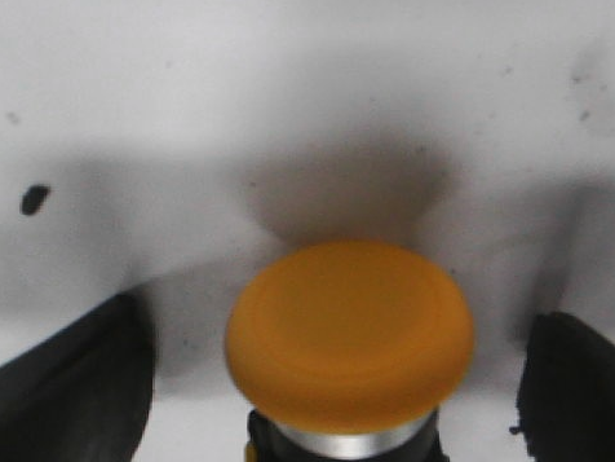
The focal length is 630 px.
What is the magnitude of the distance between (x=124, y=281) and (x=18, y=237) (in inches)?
0.72

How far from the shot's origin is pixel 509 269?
0.114 metres

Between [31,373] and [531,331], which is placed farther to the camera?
[531,331]

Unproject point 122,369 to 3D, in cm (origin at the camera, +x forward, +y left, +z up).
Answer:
(10.5, 2.9, -2.2)

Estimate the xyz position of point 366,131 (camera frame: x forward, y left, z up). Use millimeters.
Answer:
(100, -9, 16)

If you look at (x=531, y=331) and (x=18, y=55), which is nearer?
(x=18, y=55)

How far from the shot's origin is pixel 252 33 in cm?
9.2

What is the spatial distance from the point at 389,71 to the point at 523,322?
0.057m

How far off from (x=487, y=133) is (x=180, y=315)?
0.208 feet

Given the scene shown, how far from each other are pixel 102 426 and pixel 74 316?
1.05 inches

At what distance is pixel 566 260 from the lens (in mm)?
113

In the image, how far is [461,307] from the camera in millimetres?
96

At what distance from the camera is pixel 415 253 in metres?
0.112

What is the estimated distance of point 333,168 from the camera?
10.4 cm

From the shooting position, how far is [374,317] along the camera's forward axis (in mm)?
93

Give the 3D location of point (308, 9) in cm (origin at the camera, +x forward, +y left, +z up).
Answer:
(9.1, 0.0, 3.2)

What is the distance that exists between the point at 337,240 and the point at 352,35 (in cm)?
3.5

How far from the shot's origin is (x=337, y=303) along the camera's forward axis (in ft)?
0.312

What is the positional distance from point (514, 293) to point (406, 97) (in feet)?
0.146

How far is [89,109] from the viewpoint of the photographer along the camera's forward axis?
9.9 cm
